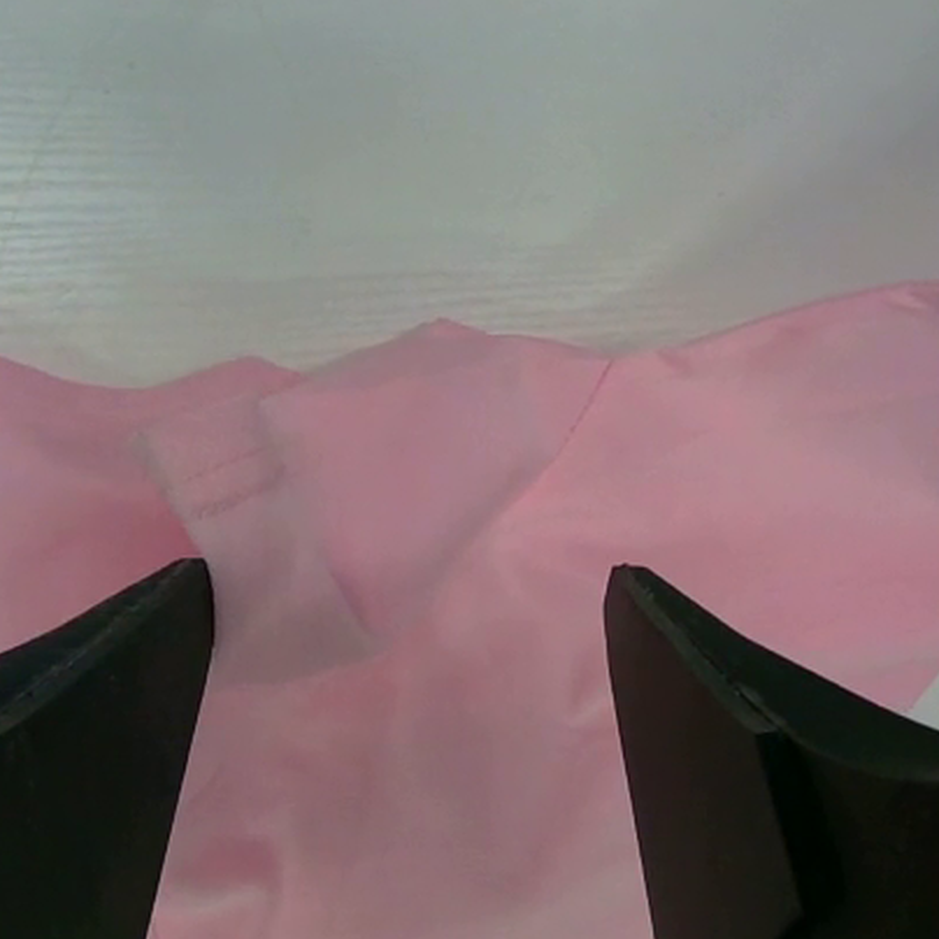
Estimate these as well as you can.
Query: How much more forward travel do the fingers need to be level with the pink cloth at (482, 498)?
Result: 2.7in
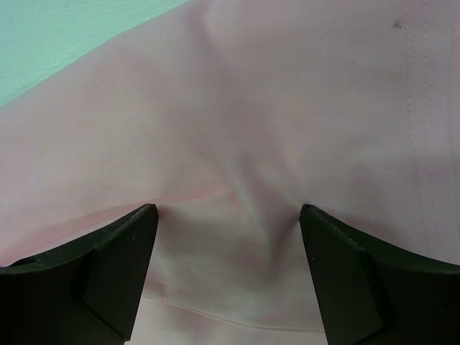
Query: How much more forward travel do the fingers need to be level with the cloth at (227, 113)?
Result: 1.5in
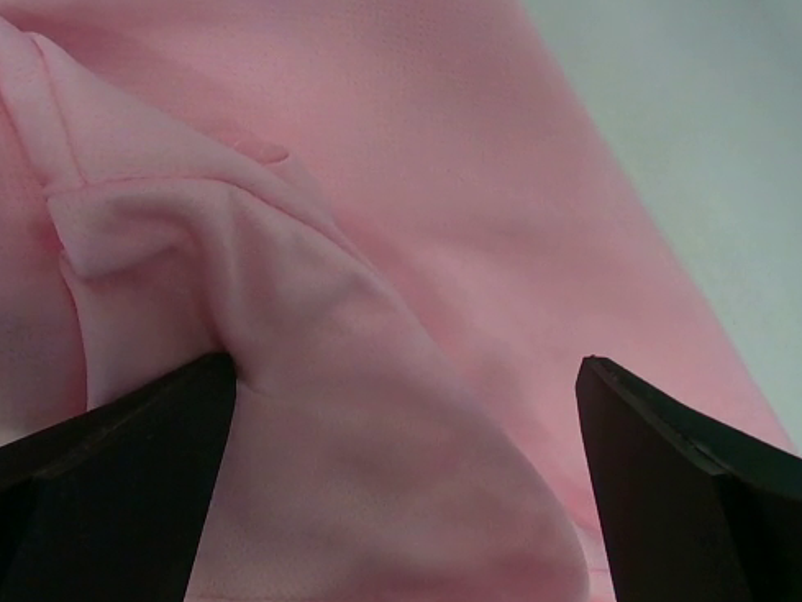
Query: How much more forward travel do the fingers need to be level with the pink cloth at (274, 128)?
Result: 1.7in
